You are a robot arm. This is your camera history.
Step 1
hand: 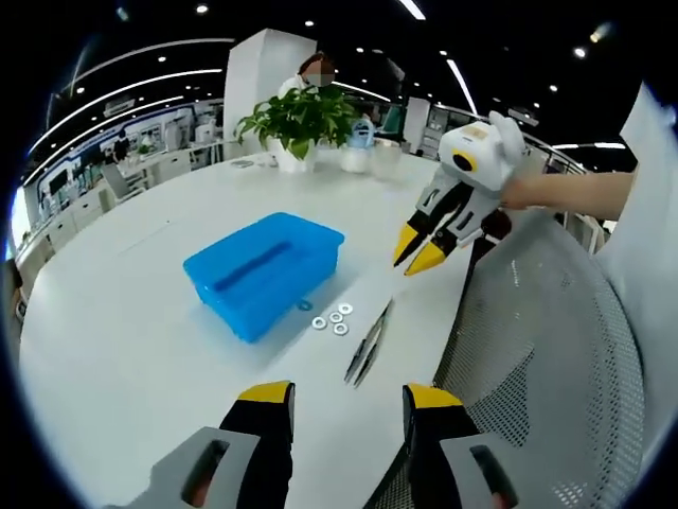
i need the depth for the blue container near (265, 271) 28.8 cm.
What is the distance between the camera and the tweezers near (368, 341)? 22.4 cm.
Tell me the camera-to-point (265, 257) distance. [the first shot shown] 30.9 cm.
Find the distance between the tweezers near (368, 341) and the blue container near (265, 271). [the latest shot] 16.6 cm.
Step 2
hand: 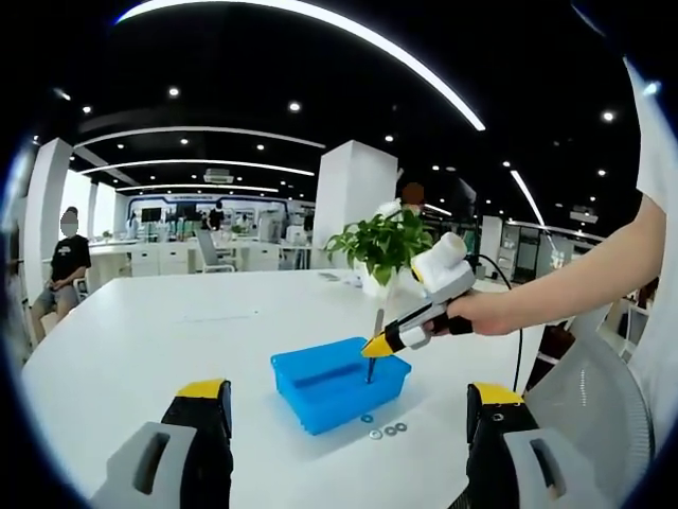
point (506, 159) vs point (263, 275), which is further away Point (506, 159).
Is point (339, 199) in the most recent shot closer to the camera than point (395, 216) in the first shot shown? Nope.
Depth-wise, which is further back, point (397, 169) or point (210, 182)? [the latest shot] Point (210, 182).
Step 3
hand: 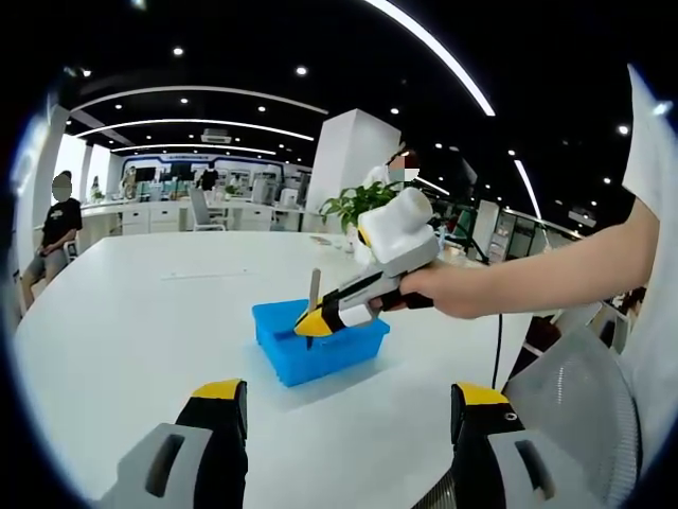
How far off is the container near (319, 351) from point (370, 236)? 13.8 cm.
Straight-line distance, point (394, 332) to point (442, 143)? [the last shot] 396.0 cm.
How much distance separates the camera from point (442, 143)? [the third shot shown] 317.1 cm.
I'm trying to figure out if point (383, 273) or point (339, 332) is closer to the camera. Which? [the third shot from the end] Point (339, 332).
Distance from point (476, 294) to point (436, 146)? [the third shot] 419.3 cm.
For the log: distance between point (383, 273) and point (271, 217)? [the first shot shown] 18.1 cm.
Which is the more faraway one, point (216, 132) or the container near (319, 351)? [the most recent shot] Point (216, 132).
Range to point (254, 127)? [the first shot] 54.2 cm.
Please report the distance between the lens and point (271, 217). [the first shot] 30.2 cm.
